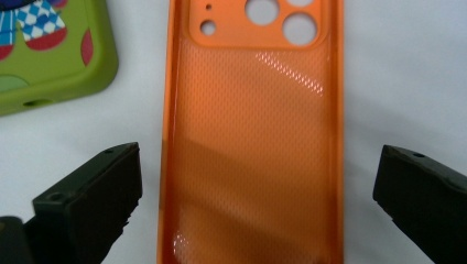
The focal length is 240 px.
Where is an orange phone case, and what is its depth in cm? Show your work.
Location: (250, 143)
Endpoints: (163, 131), (341, 131)
Apparent size = 341 - 163 = 178 px
True size ≈ 7.7 cm
Distance = focal length * true size / apparent size = 240 * 7.7 / 178 = 10.4 cm
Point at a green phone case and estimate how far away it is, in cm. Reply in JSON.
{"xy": [50, 50], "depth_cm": 10.4}
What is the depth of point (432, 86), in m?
0.104
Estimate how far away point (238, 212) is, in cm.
10.4
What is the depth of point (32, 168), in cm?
11.0
